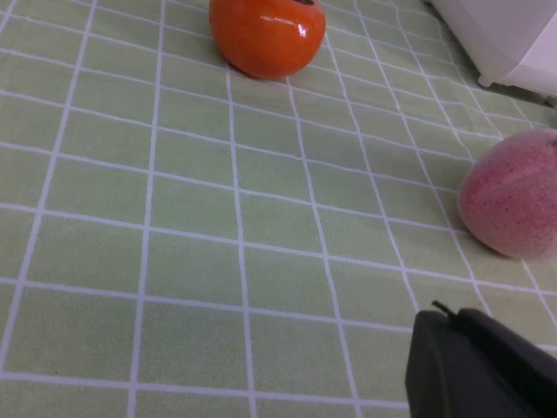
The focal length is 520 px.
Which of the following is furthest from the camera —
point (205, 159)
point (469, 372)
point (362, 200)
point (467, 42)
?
point (467, 42)

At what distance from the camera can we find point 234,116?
1.115 feet

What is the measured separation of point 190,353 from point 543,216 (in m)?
0.21

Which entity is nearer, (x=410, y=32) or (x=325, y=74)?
(x=325, y=74)

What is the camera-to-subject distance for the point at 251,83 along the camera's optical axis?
0.37m

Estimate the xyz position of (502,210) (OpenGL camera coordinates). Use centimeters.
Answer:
(12.7, -0.1, -30.9)

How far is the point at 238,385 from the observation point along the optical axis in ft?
0.70

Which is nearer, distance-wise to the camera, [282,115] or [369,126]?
[282,115]

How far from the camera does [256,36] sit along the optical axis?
342 mm

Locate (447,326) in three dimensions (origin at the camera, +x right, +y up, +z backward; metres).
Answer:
(0.034, -0.024, -0.108)

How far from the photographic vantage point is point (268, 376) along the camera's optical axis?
0.729 ft

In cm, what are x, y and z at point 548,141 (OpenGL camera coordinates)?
(15.2, 3.8, -30.9)

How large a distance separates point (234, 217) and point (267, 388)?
9.4cm

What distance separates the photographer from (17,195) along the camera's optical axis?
23.5 cm

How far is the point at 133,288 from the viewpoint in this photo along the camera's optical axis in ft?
0.74

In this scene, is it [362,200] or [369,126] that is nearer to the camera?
[362,200]

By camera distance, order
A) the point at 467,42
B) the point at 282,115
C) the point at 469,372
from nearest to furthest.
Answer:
the point at 469,372, the point at 282,115, the point at 467,42

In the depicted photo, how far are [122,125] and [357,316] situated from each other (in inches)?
6.52

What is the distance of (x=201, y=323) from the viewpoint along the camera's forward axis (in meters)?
0.23

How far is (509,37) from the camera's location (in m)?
0.47

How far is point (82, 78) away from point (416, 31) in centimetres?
37.6

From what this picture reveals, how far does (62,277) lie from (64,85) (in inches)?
5.28

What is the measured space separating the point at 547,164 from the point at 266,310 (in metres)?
0.18
